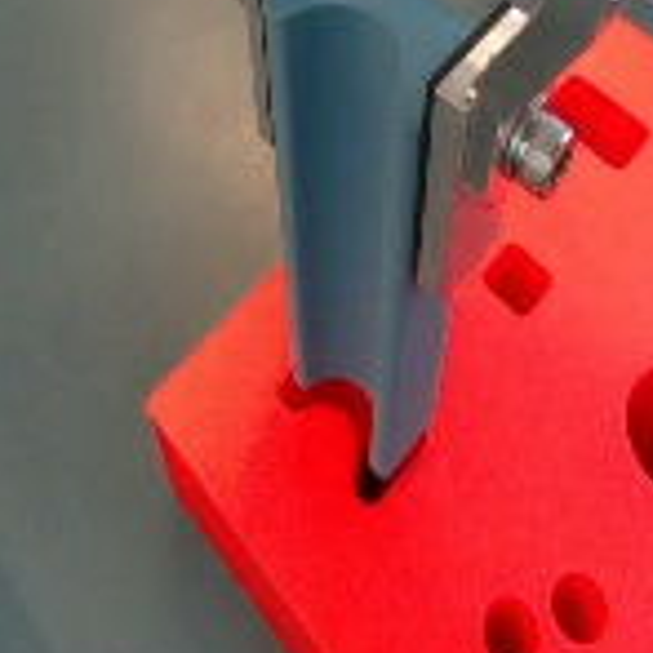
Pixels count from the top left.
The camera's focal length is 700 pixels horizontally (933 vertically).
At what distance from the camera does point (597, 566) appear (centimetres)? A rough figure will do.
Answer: 19 centimetres.
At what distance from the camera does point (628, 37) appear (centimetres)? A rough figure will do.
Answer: 29 centimetres.
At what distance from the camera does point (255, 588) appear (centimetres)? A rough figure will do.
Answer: 22 centimetres.
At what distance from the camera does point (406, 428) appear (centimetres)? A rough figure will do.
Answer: 19 centimetres.
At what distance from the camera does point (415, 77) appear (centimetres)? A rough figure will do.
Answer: 12 centimetres.
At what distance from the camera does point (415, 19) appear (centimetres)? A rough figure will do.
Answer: 13 centimetres.
